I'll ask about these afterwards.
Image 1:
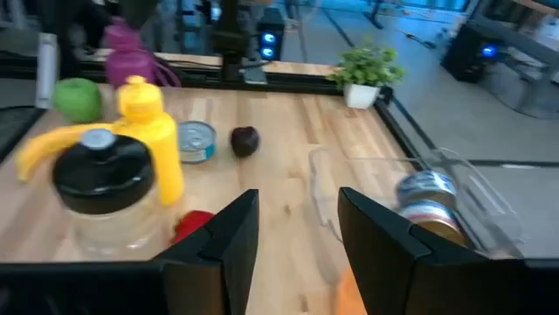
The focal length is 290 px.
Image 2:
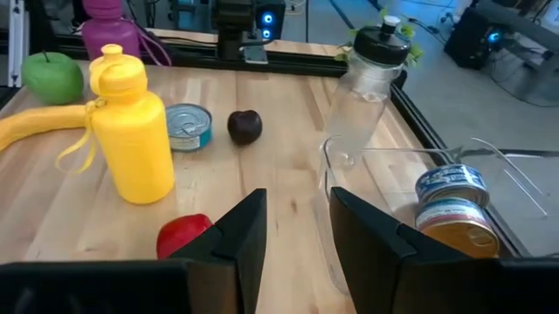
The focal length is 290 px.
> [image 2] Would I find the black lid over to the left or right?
right
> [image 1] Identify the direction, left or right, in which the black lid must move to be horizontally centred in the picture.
right
